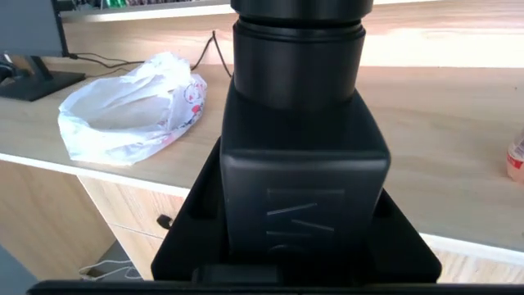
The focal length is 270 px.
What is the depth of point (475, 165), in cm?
35.9
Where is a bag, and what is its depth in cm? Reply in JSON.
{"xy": [128, 114], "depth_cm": 58.9}
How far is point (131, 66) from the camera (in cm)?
89.0
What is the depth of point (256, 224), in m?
0.07
